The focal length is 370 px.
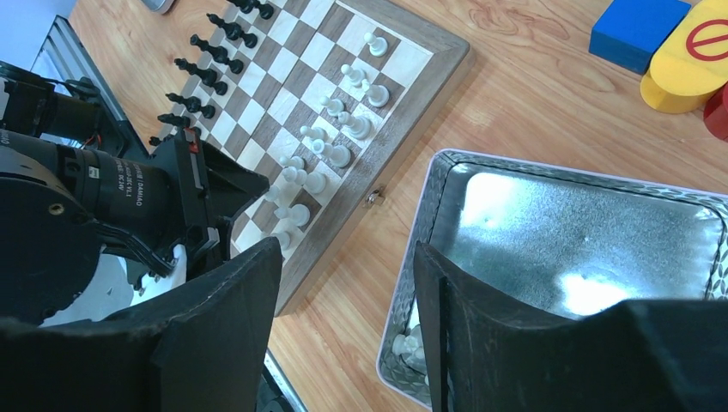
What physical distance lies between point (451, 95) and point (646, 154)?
5.62 inches

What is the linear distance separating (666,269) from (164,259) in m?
0.306

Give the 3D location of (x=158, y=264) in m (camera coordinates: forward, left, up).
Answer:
(0.216, 0.119, -0.036)

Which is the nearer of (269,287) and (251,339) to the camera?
(251,339)

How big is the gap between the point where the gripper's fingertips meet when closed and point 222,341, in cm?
6.9

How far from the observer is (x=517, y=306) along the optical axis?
8.0cm

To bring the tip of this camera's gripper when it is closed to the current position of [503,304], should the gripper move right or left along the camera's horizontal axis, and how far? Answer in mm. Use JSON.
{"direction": "right", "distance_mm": 38}

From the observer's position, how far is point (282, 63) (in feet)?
1.212

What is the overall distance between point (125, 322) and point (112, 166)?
0.168 meters

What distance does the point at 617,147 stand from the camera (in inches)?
9.72

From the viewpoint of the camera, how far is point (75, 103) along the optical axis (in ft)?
1.748

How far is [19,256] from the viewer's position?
0.116 metres

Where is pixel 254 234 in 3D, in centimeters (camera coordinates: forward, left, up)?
(36.0, 10.3, -3.0)

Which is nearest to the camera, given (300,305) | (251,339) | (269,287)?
(251,339)

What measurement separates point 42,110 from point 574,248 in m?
0.635

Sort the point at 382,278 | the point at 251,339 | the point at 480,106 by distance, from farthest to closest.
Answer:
the point at 382,278, the point at 480,106, the point at 251,339

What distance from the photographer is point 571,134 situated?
10.29 inches

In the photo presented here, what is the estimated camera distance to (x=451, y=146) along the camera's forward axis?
0.303m

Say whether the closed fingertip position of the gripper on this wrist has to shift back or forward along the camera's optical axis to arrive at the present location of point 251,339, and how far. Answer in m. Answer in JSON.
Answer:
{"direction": "back", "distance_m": 0.040}

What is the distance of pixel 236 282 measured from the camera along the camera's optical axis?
98 mm

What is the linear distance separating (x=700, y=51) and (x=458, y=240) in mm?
183

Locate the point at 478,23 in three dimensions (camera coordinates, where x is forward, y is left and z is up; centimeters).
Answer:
(30.3, -9.8, 14.9)

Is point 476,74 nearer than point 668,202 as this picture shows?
No

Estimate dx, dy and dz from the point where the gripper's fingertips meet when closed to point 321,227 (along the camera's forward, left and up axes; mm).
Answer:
(176, 28, -3)

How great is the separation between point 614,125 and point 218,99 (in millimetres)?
375

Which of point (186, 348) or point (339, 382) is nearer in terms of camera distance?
point (186, 348)

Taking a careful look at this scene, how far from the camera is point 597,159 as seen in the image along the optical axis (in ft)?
0.827
